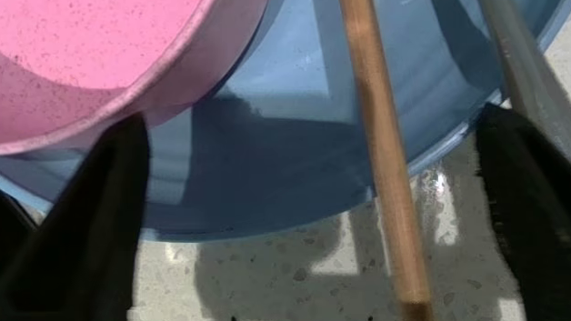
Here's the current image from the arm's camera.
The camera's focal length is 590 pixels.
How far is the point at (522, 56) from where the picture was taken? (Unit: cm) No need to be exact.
13 centimetres
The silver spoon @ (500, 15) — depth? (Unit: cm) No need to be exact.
14 centimetres
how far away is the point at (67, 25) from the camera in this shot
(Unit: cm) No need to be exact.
17 centimetres
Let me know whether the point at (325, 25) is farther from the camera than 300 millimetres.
No
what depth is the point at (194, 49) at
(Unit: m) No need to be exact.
0.12 metres
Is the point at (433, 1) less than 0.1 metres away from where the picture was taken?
No
